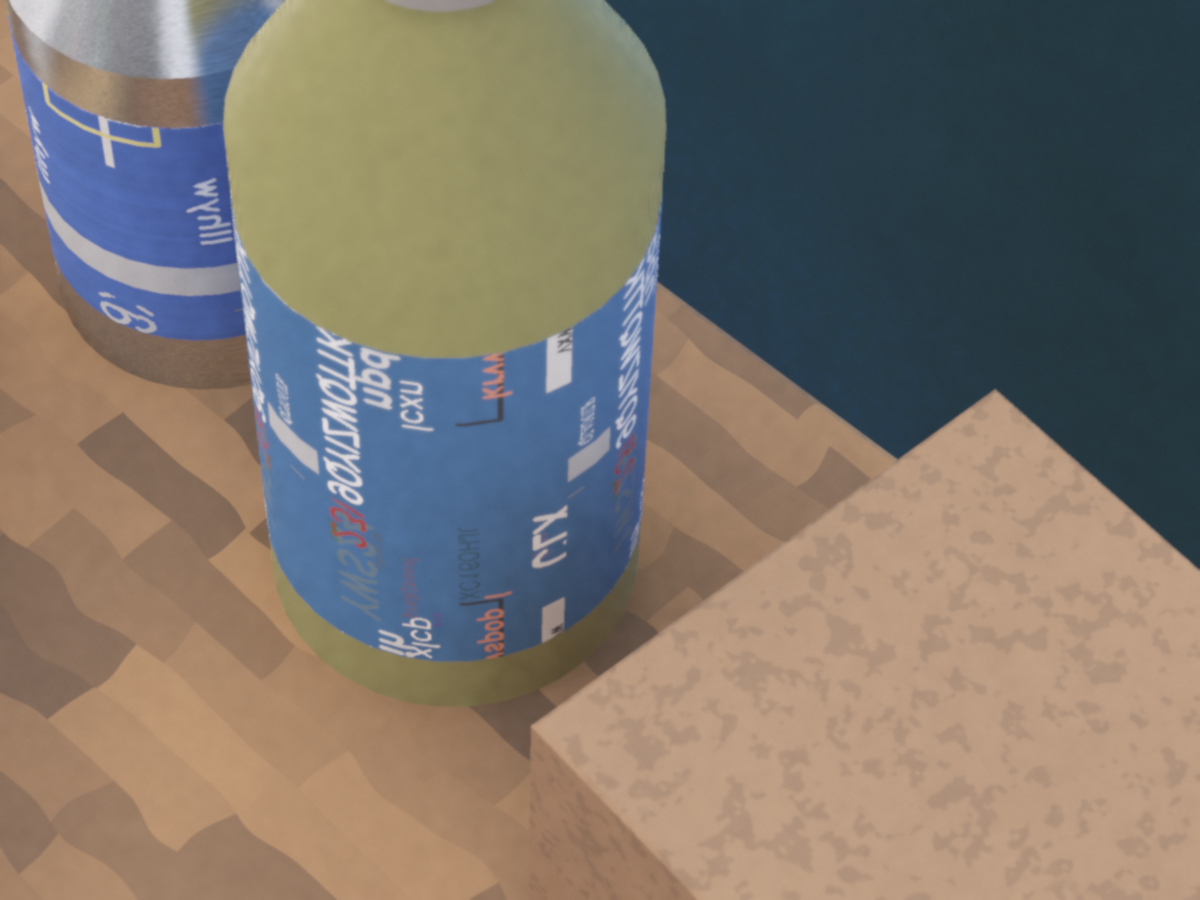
1. Along the viewing direction, how far away is the spot at pixel (623,3), in mm? Digits only.
1176
2. Along the viewing direction, how far away is the spot at pixel (1105,228), in mm? Digits only.
1051
3. Along the viewing direction, how far away is the spot at pixel (566,857), in mm? Digits only.
471
4. Along the viewing direction, how far away is the spot at pixel (884,621), in mm? Digits only.
462
5. Along the viewing direction, how far away is the spot at pixel (448,689), in mm? Digits only.
531
6. Along the viewing direction, how far away is the spot at pixel (84,167), in mm? Digits only.
528
7. Taking depth into account, what's the distance between the spot at pixel (623,3) and the spot at pixel (543,335), in mm? Digits only.
736
